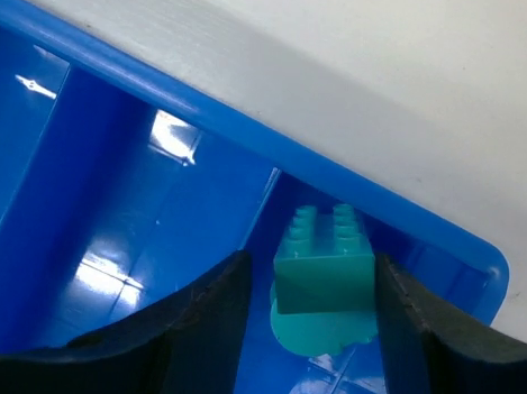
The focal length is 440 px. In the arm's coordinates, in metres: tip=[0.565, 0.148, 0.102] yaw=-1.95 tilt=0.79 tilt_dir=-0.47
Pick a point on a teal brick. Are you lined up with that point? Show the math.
Teal brick: at (324, 263)
Where the gripper would land if lowered vertically: (311, 262)
Offset right in the image ≈ 0.003 m
Offset up in the image ≈ 0.002 m
Image right, in the arm's axes = (cos(yaw), sin(yaw)) = (cos(-1.95), sin(-1.95)) = (-0.370, -0.929)
Image up, in the arm's axes = (-sin(yaw), cos(yaw)) = (0.929, -0.370)
Move = offset right · image right + offset up · image up = 0.003 · (-0.370, -0.929) + 0.002 · (0.929, -0.370) = (0.001, -0.004) m
New position = tip + move = (0.565, 0.148) + (0.001, -0.004) = (0.566, 0.144) m
Distance to move = √(0.001² + (-0.004)²) = 0.004 m
Lined up (within 0.02 m)? 0.004 < 0.02, so yes
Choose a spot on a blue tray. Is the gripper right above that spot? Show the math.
Blue tray: at (111, 182)
Where the gripper would land if lowered vertically: (311, 262)
Offset right in the image ≈ -0.095 m
Offset up in the image ≈ 0.025 m
Image right, in the arm's axes = (cos(yaw), sin(yaw)) = (cos(-1.95), sin(-1.95)) = (-0.370, -0.929)
Image up, in the arm's axes = (-sin(yaw), cos(yaw)) = (0.929, -0.370)
Move = offset right · image right + offset up · image up = -0.095 · (-0.370, -0.929) + 0.025 · (0.929, -0.370) = (0.058, 0.079) m
New position = tip + move = (0.565, 0.148) + (0.058, 0.079) = (0.623, 0.227) m
Distance to move = √(0.058² + 0.079²) = 0.098 m
Lined up (within 0.02 m)? 0.098 ≥ 0.02, so no
